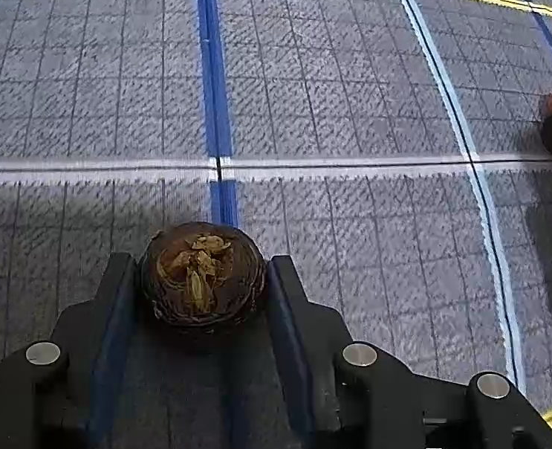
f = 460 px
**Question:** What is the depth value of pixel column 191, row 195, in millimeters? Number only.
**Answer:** 145

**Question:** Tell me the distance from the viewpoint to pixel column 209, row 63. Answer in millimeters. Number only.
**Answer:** 165

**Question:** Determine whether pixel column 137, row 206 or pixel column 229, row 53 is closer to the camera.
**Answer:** pixel column 137, row 206

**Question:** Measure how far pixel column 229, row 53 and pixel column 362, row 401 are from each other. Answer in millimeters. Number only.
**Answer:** 138

